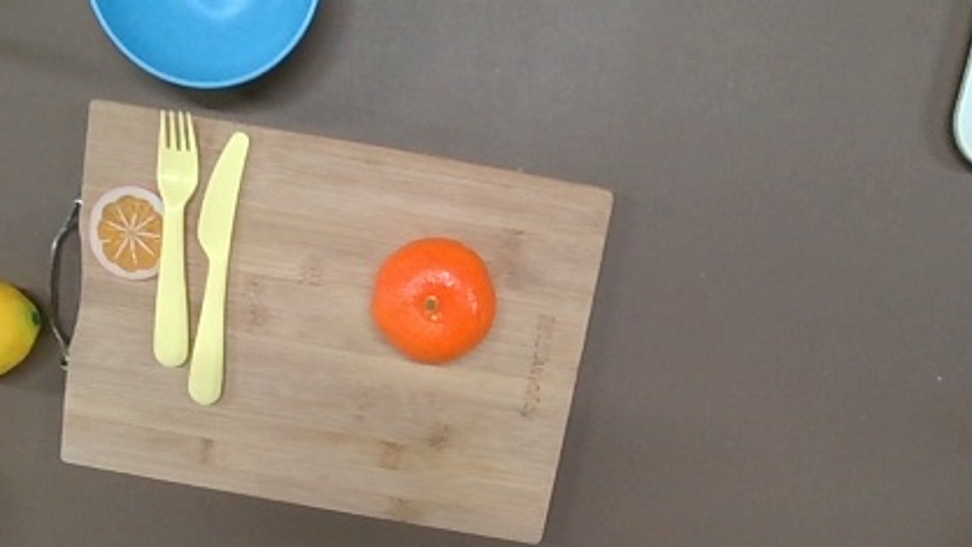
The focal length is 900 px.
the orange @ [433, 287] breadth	7.1 cm
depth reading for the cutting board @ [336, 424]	59.4 cm
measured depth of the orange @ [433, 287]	52.1 cm
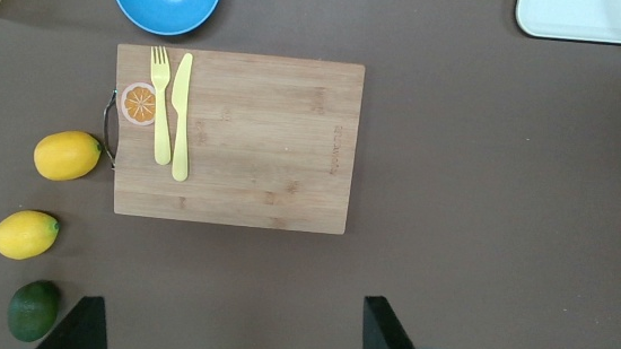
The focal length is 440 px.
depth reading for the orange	58.5 cm
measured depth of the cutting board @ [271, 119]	59.0 cm
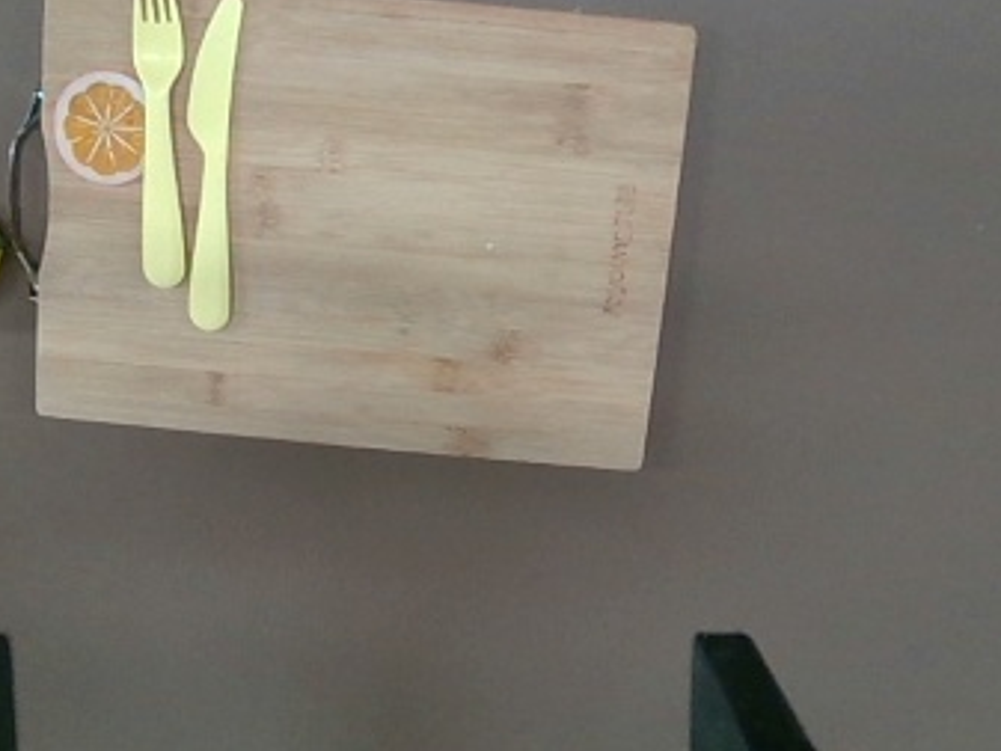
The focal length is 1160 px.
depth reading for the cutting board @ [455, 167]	59.0 cm
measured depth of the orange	58.5 cm
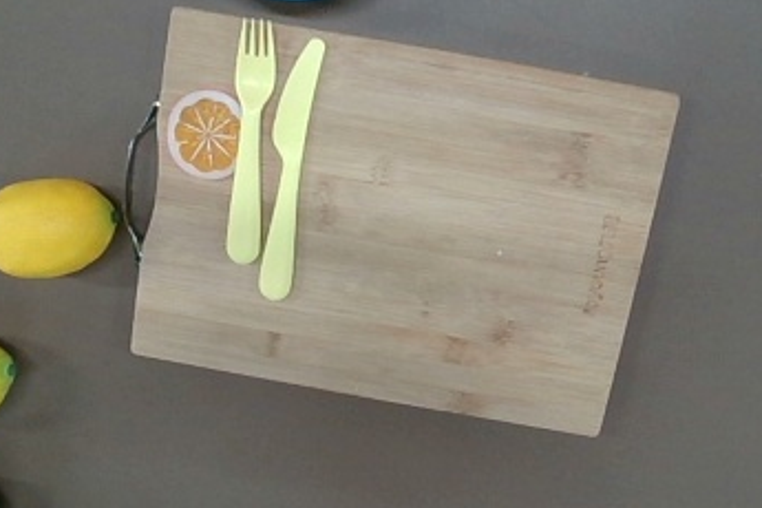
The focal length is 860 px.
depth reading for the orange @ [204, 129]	55.4 cm
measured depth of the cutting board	55.8 cm
